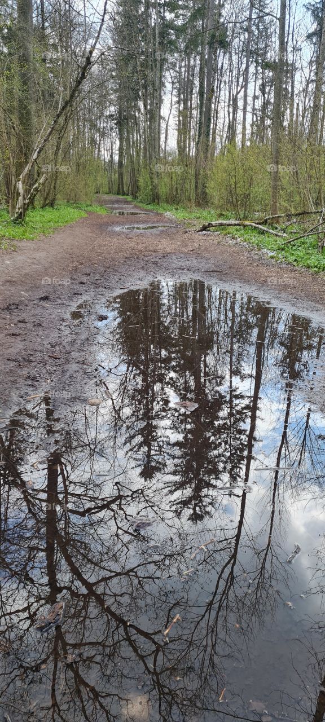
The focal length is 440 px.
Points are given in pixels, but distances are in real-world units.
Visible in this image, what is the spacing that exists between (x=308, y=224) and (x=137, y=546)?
39.1ft

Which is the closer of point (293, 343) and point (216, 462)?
point (216, 462)

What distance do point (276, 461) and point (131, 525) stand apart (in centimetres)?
115

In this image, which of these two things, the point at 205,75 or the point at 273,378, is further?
the point at 205,75

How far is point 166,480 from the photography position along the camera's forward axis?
273cm

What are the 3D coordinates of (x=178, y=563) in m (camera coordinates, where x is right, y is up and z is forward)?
(0.08, -0.99, 2.14)

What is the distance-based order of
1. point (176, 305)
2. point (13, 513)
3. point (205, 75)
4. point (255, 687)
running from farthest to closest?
point (205, 75)
point (176, 305)
point (13, 513)
point (255, 687)

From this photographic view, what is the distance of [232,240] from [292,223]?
2148mm

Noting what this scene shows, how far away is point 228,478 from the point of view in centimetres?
279

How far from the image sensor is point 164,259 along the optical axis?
36.1 feet

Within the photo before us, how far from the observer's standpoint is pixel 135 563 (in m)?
2.12

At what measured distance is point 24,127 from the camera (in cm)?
1498

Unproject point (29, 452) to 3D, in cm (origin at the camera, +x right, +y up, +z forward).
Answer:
(-91, -62, 297)

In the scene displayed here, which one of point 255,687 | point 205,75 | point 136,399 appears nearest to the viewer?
point 255,687

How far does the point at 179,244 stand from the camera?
44.6 ft

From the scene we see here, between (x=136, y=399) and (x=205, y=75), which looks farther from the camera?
(x=205, y=75)

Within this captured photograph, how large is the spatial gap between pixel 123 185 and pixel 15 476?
5568 cm

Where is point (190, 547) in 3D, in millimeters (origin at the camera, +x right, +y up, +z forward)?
(143, -958, 2236)

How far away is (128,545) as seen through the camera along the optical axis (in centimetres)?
223

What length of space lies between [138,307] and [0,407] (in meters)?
3.56

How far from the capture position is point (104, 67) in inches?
591

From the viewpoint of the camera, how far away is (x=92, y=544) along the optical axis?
7.32 feet

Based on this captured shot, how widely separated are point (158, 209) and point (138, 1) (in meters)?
13.0
